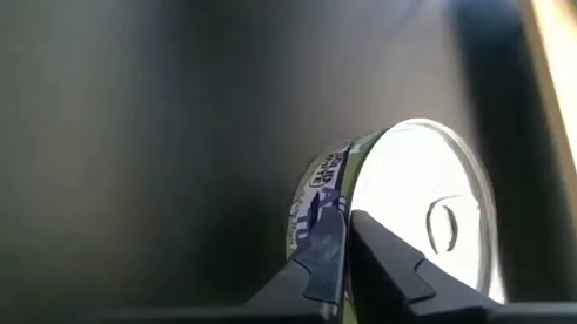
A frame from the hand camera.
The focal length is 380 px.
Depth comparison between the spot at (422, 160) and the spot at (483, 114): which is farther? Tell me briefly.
The spot at (483, 114), I'd say.
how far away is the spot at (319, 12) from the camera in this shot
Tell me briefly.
Looks like 23.9 cm.
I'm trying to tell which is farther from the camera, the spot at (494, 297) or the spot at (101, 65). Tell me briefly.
The spot at (494, 297), I'd say.
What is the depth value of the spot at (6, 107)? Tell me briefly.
14.4 cm, roughly.
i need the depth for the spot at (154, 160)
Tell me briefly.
The depth is 16.5 cm.
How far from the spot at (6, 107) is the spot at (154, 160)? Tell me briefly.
I'd say 5.3 cm.
